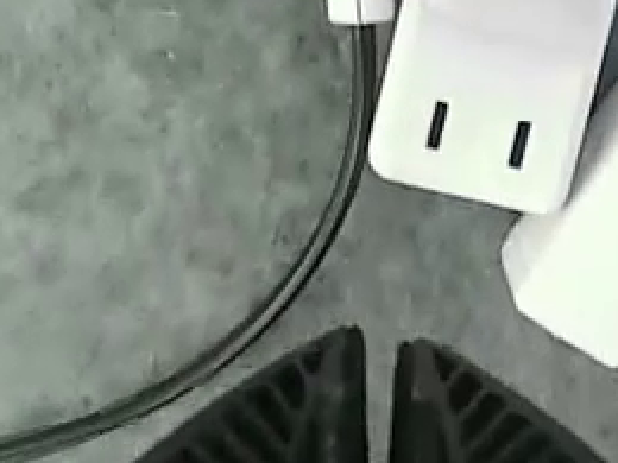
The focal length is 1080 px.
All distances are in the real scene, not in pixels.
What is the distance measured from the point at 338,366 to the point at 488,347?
0.247 feet

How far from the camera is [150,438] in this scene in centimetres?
20.3

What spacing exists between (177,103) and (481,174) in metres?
0.055

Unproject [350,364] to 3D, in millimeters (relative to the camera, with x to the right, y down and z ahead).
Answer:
(5, 15, 122)

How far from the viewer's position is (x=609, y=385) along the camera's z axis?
0.190 m

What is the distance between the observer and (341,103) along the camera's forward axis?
0.177 meters

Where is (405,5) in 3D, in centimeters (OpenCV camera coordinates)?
(1.4, -3.2, 15.2)

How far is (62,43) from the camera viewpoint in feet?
0.592

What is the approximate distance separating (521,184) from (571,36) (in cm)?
2.3

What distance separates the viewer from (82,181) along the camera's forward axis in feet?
0.615

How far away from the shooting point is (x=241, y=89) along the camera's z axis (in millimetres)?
178

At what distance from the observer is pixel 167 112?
0.595 feet

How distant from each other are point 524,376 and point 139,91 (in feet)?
0.273

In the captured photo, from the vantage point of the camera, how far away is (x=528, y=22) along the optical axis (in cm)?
14.7

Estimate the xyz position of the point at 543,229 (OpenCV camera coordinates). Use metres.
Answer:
(0.036, 0.000, 0.162)

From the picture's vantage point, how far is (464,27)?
149 millimetres

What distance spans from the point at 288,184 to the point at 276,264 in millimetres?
15

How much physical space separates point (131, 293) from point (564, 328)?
7.7 cm
